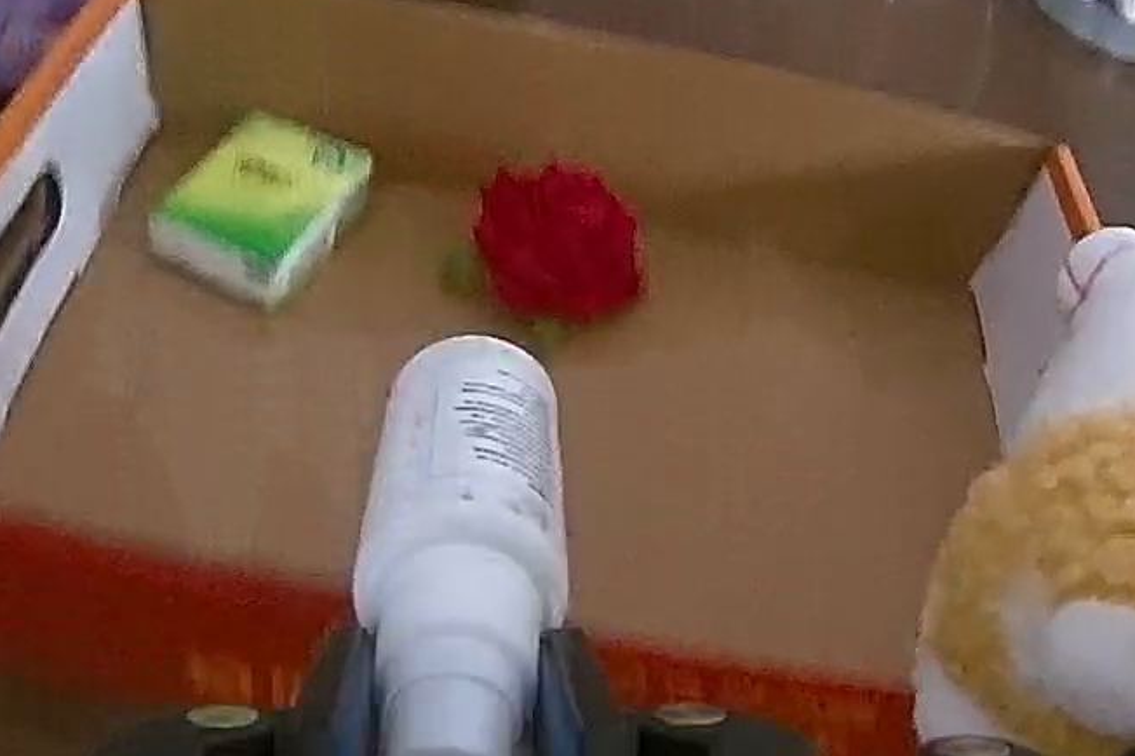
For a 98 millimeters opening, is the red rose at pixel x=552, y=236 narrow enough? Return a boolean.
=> true
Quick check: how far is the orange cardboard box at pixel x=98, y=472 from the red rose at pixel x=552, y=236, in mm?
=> 155
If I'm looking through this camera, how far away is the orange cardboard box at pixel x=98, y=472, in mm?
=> 356
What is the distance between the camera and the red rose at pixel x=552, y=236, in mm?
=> 404
